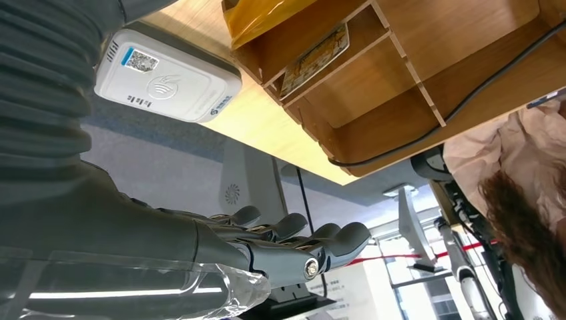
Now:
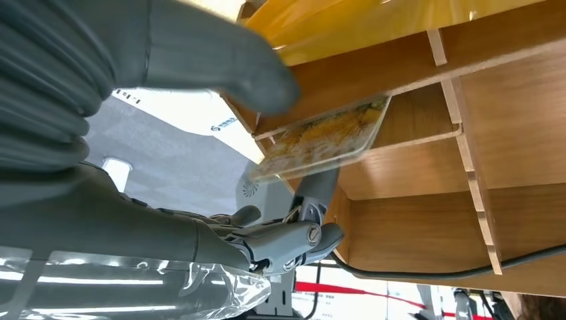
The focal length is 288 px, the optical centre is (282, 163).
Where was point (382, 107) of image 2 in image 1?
[344, 28]
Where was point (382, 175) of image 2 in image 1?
[351, 98]
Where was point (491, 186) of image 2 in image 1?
[423, 78]
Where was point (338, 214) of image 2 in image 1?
[331, 138]
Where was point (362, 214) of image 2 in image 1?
[347, 134]
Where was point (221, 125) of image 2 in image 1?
[219, 107]
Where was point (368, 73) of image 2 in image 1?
[327, 15]
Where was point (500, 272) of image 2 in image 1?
[444, 124]
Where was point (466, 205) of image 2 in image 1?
[413, 99]
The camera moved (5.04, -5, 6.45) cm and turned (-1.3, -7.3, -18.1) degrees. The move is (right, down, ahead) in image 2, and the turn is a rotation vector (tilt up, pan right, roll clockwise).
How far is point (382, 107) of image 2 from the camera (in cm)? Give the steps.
Same point in image 1: (344, 28)
Lens distortion: small
With the camera's turn undone = (344, 28) rotated by (1.3, 7.3, 18.1) degrees = (427, 47)
Parallax in y = 47 - 107 = -60 px
Pixels from centre = 47 - 163 = -116 px
Depth = (focal length * move down - pixels from centre * move ahead) / parallax = (288 * (-5) - (-116) * 6.45) / (-60) = (-1440 - (-748.2)) / (-60) = -691.8 / (-60) = 11.5 cm
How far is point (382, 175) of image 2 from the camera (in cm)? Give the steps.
Same point in image 1: (351, 98)
Lens distortion: small
With the camera's turn undone = (351, 98) rotated by (1.3, 7.3, 18.1) degrees = (410, 120)
Parallax in y = 120 - 175 = -55 px
Pixels from centre = 120 - 163 = -43 px
Depth = (focal length * move down - pixels from centre * move ahead) / parallax = (288 * (-5) - (-43) * 6.45) / (-55) = (-1440 - (-277.35)) / (-55) = -1162.65 / (-55) = 21.1 cm
